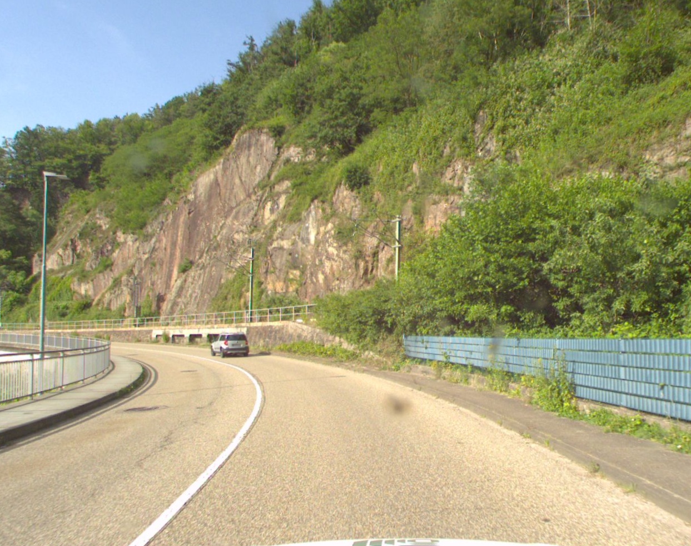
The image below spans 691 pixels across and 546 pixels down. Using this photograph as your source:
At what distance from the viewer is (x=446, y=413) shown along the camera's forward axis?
33.2ft

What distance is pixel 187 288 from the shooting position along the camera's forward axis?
7537 cm

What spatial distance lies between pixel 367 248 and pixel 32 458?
125 feet

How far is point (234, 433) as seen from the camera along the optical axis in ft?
29.6

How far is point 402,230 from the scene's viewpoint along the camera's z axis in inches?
1665

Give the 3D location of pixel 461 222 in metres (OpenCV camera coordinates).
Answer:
(4.42, -1.85, 20.33)

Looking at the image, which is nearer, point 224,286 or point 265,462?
point 265,462

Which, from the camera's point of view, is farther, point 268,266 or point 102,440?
point 268,266

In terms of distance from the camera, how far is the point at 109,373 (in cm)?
2390

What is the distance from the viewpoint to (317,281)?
4964cm

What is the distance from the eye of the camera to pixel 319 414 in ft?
35.4

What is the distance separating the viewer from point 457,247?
56.2 feet

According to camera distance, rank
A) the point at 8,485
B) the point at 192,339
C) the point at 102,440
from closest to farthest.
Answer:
the point at 8,485, the point at 102,440, the point at 192,339

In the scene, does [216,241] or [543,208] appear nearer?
[543,208]

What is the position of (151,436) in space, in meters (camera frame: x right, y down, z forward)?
(-3.34, 2.82, 9.40)

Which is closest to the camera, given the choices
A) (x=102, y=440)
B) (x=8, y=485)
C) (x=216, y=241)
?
(x=8, y=485)

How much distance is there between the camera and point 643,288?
11.7 metres

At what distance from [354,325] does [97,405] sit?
15364 millimetres

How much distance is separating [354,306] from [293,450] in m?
20.7

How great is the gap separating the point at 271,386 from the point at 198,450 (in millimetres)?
9727

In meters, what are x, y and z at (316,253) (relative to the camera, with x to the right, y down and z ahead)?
(-2.56, -1.63, 50.98)

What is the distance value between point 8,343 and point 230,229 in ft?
93.0

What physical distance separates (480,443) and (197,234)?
252 feet
